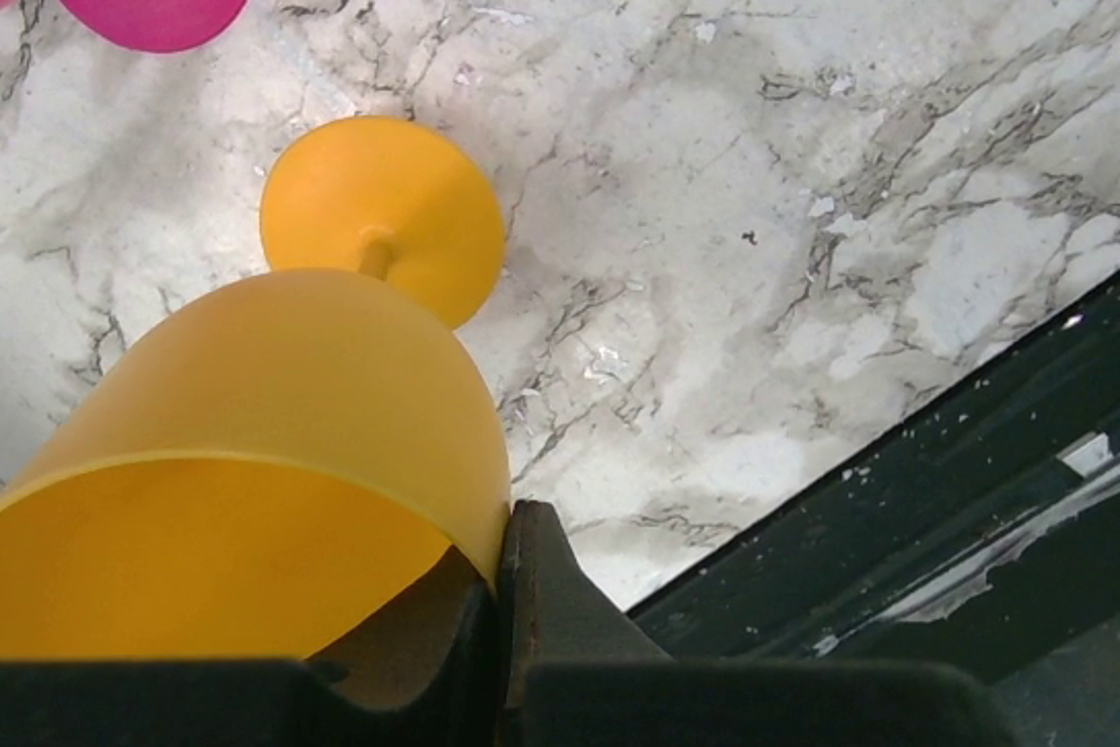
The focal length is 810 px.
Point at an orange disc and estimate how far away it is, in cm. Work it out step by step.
Pixel: (375, 196)
Edges: (271, 172), (502, 248)
Size in pixels = sqrt((502 - 271)**2 + (248 - 172)**2) = 243 px
Actual size ~ 7.1 cm
Depth = focal length * actual size / size in pixels = 810 * 7.1 / 243 = 23.7 cm
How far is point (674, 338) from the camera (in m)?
0.288
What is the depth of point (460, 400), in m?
0.135
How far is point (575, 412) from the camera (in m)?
0.302
